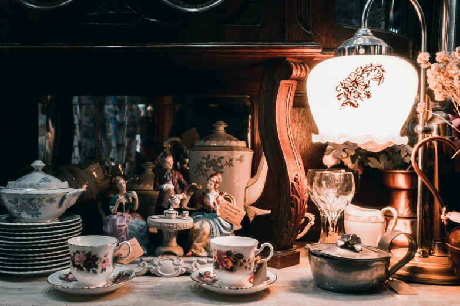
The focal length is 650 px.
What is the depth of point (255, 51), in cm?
114.4
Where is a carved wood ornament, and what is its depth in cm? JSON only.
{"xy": [281, 153], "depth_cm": 118.5}
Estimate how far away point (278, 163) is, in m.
1.20
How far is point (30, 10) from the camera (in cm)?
114.1
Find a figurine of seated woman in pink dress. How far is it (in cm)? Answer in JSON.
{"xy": [208, 220], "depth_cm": 122.7}
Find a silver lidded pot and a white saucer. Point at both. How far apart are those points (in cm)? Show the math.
Silver lidded pot: pixel (356, 262), depth ≈ 105.5 cm
White saucer: pixel (79, 290), depth ≈ 103.0 cm
Difference in the image plane ≈ 44.4 cm
Depth difference = 105.5 - 103.0 = 2.5 cm
Distance = sqrt(difference in the image plane^2 + depth difference^2) = sqrt(44.4^2 + 2.5^2) = 44.5 cm
